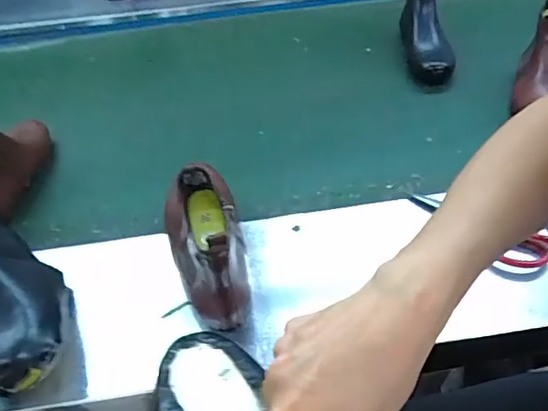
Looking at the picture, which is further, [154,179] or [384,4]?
[384,4]

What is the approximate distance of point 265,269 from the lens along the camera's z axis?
636 millimetres

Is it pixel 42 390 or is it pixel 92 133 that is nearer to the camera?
pixel 42 390

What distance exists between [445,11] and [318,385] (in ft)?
3.926

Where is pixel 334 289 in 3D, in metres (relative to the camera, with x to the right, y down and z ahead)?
(0.076, 0.104, 0.629)

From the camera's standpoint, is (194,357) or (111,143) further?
(111,143)

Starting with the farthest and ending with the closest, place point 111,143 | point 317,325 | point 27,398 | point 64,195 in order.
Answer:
point 111,143 → point 64,195 → point 27,398 → point 317,325

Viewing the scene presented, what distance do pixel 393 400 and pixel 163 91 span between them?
914 mm

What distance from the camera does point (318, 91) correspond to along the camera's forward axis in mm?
1066

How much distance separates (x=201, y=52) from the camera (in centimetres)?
114.5

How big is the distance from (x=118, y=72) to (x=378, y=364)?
3.254 ft

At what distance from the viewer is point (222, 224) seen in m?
0.534

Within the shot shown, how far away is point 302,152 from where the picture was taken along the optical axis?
98.0 cm

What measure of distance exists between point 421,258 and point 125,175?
0.720 meters

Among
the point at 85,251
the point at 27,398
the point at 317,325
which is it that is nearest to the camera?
the point at 317,325

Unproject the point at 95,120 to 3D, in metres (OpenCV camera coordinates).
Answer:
(-0.333, -0.156, 1.027)

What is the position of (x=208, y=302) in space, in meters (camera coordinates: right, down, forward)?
(-0.068, 0.105, 0.550)

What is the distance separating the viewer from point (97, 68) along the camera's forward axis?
1.135 metres

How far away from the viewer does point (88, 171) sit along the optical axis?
0.927 metres

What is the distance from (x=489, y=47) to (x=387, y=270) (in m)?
0.816

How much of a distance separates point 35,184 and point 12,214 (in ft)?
0.229

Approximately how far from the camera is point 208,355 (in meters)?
0.418

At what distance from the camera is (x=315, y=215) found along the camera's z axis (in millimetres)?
693
